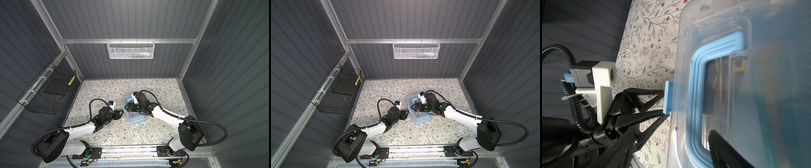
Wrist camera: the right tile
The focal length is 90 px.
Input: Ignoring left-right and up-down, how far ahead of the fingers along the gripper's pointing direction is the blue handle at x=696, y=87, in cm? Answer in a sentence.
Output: Ignoring sideways offset, the blue handle at x=696, y=87 is ahead of the fingertips along the gripper's pointing direction by 3.1 centimetres.
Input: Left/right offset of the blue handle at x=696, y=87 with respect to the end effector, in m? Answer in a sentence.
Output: For the fingers to line up with the blue handle at x=696, y=87, the hand should shift 0.029 metres to the right.
